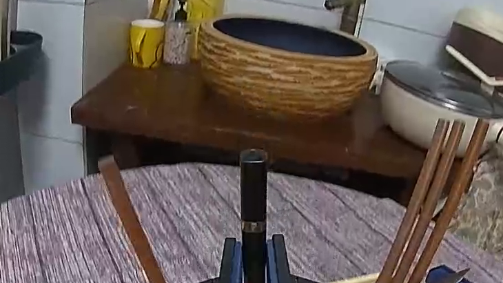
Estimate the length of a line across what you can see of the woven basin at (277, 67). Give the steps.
Actual span ~ 33.7 cm
Edge pixels: (198, 50), (367, 87)
Apparent span = sqrt((367 - 198)**2 + (87 - 50)**2) = 173 px
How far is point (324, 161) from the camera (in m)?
0.750
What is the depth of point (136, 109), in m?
0.769
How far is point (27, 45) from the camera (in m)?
0.659
